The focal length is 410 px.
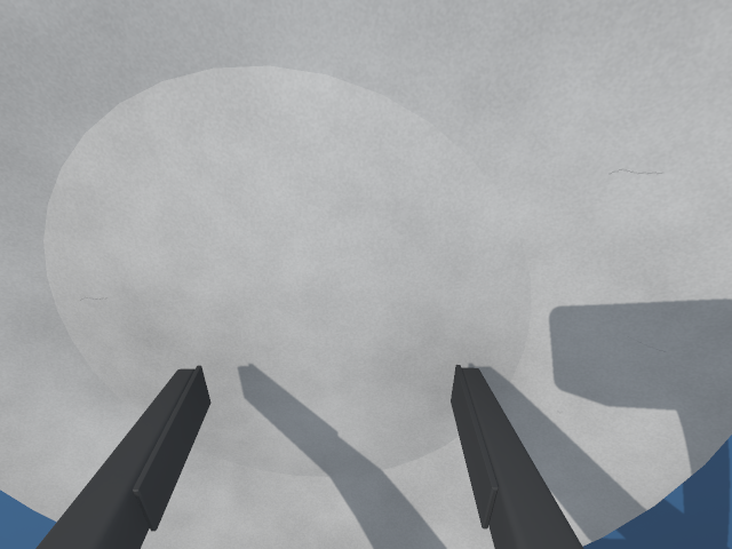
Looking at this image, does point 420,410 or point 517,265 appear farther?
point 420,410

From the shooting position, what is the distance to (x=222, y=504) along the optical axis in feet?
0.56

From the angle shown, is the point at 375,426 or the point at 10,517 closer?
the point at 375,426

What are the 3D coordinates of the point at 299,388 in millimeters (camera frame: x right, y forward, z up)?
(-23, 141, -40)

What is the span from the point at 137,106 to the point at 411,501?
16.2 cm

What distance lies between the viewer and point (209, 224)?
11.2 centimetres

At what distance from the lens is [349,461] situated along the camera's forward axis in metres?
0.16

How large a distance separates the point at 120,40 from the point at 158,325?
0.266 ft

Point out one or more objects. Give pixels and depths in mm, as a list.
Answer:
- plate [365,254]: 113 mm

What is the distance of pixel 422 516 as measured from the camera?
16.2 centimetres

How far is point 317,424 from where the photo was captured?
150mm

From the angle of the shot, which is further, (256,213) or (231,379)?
(231,379)

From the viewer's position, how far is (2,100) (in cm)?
9.4

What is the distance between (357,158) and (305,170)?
14 mm

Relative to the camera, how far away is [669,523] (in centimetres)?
17.3

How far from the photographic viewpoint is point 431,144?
0.10m

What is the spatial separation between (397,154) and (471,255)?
34 millimetres

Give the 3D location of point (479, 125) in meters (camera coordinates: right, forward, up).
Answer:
(0.026, 0.093, 0.034)
